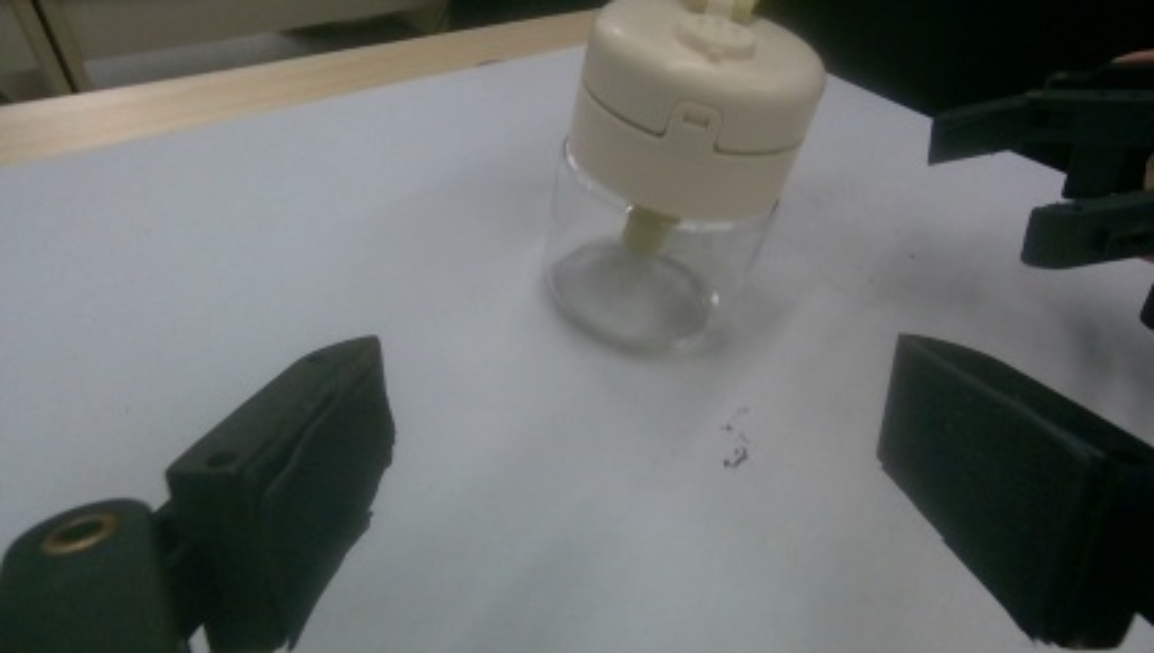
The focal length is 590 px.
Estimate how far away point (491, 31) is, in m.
0.52
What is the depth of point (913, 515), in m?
0.21
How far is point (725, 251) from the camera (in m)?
0.21
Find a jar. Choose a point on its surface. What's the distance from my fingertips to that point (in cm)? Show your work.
Where the fingertips would meet: pixel (627, 365), depth ≈ 11.4 cm
Jar: pixel (681, 164), depth ≈ 17.9 cm
Ahead = object depth - fingertip depth = 17.9 - 11.4 = 6.5 cm
Right of the fingertips ≈ 2.2 cm
Down from the fingertips ≈ -5.7 cm
Total distance = √(ahead² + right² + down²) = √(6.5² + 2.2² + (-5.7)²) = 8.9 cm
